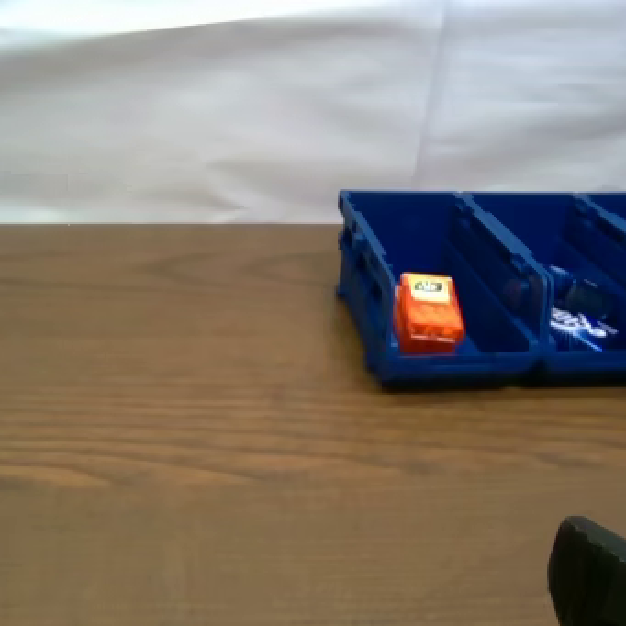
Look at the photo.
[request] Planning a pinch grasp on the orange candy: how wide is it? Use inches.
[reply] Approximately 1.6 inches
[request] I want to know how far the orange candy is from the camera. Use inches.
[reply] Approximately 14.9 inches
